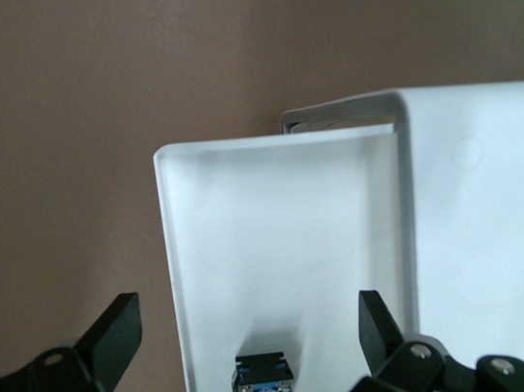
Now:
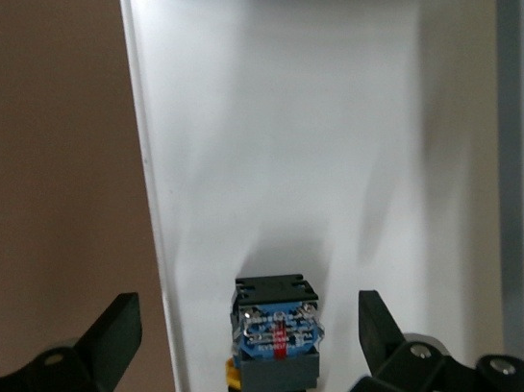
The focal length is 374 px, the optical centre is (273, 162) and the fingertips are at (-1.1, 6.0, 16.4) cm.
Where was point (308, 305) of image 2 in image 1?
[286, 382]
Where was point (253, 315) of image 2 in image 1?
[248, 389]
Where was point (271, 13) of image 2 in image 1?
[262, 175]
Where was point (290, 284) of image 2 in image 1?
[274, 364]
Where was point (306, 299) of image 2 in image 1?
[284, 379]
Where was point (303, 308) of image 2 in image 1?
[282, 384]
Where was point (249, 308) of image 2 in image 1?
[245, 387]
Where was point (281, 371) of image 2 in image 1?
out of view
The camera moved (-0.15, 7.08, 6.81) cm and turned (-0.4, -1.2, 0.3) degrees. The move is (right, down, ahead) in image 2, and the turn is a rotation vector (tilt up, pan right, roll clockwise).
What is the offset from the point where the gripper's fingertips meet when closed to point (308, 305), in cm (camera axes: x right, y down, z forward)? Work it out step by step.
Match in image 1: (286, 382)
Lens distortion: small
Corrected for the turn = (286, 382) rotated by (0.4, 1.2, -0.3) degrees = (295, 379)
Disparity in y = 379 - 305 = 74 px
Pixels from centre = 379 - 162 = 217 px
Depth = (focal length * move down - pixels from centre * move ahead) / disparity = (374 * 7.08 - 217 * 6.81) / 74 = (2647.92 - 1477.77) / 74 = 1170.15 / 74 = 15.8 cm
Right of the camera = (x - centre x) * depth / focal length = (308 - 273) * 15.8 / 374 = 1.5 cm
Down from the camera = (y - centre y) * depth / focal length = (305 - 162) * 15.8 / 374 = 6.0 cm
From the fingertips = (right, down, depth) - fingertips = (1.5, 6.0, 15.8) - (-1.1, 6.0, 16.4) = (2.6, 0.0, -0.6) cm
Between the fingers? maybe
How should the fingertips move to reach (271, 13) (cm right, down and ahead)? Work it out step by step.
Match in image 1: (262, 175)
Lens distortion: small
Corrected for the turn = (262, 175) rotated by (0.4, 1.2, -0.3) degrees = (270, 172)
Disparity in y = 172 - 13 = 159 px
Pixels from centre = 172 - 162 = 10 px
Depth = (focal length * move down - pixels from centre * move ahead) / disparity = (374 * 7.08 - 10 * 6.81) / 159 = (2647.92 - 68.1) / 159 = 2579.82 / 159 = 16.2 cm
Right of the camera = (x - centre x) * depth / focal length = (271 - 273) * 16.2 / 374 = -0.1 cm
Down from the camera = (y - centre y) * depth / focal length = (13 - 162) * 16.2 / 374 = -6.5 cm
From the fingertips = (right, down, depth) - fingertips = (-0.1, -6.5, 16.2) - (-1.1, 6.0, 16.4) = (1.0, -12.5, -0.2) cm
Between the fingers? no
